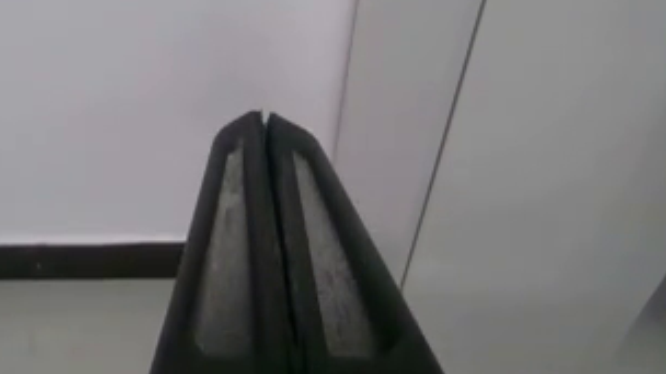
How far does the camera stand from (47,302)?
0.81m

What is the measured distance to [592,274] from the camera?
0.63m

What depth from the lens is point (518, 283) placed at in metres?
0.62

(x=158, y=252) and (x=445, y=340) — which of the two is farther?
(x=158, y=252)

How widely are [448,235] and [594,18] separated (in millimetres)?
187

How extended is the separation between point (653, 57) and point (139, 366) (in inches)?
22.47

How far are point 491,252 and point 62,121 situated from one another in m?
0.42

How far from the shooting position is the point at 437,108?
0.47 m

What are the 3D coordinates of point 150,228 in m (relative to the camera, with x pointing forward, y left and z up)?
(0.811, 0.212, -0.048)

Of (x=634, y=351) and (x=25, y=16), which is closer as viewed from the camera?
(x=25, y=16)

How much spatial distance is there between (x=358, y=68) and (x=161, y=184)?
0.26 metres

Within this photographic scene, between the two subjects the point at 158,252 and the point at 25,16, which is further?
the point at 158,252

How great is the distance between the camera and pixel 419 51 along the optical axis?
50.0 centimetres

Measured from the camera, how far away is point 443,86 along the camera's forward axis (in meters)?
0.46

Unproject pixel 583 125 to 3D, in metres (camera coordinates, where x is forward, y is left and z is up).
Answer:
(0.504, -0.161, 0.041)

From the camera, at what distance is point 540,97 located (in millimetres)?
478

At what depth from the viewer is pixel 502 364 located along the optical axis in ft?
2.35

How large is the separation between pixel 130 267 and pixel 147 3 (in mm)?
343

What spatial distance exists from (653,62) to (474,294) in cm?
23.4

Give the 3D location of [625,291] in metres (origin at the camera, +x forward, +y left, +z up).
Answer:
(0.660, -0.242, -0.089)

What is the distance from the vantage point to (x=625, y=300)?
669 millimetres
